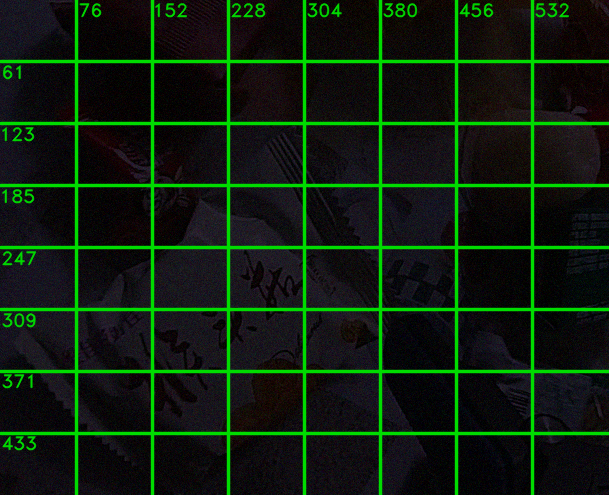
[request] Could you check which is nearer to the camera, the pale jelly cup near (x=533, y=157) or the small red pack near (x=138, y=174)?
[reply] The small red pack.
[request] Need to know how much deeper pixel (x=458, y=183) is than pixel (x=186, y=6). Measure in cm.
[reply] 6.6 cm.
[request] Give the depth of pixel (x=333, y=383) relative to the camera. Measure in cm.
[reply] 15.8 cm.
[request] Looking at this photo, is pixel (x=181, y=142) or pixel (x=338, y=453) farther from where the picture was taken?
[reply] Pixel (x=338, y=453).
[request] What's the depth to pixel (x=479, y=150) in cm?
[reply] 17.1 cm.
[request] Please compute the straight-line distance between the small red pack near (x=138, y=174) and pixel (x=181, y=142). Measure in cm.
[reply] 2.1 cm.
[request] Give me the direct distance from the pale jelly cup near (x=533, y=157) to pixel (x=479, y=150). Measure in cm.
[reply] 2.3 cm.
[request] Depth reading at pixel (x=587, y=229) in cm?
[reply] 16.4 cm.
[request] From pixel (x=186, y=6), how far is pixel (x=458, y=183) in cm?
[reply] 10.6 cm.
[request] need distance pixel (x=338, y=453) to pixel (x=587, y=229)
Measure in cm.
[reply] 10.9 cm.
